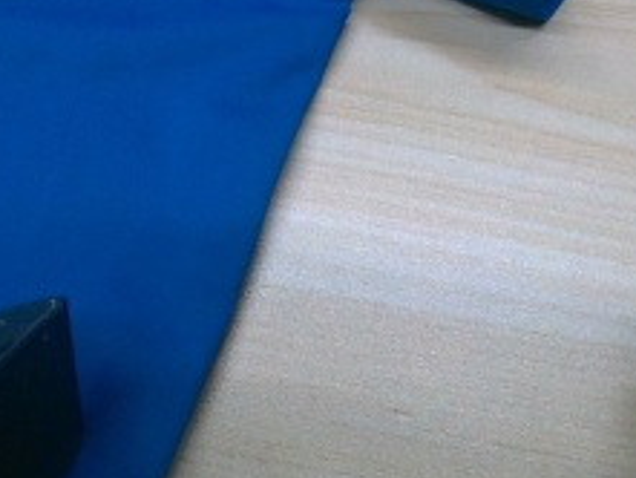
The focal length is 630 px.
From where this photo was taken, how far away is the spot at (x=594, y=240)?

~4.8 inches

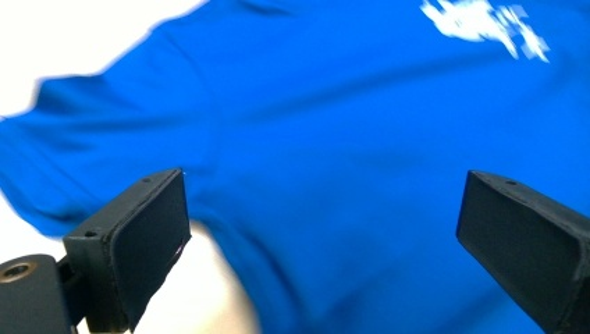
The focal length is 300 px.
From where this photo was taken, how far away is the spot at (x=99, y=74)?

~7.3 inches

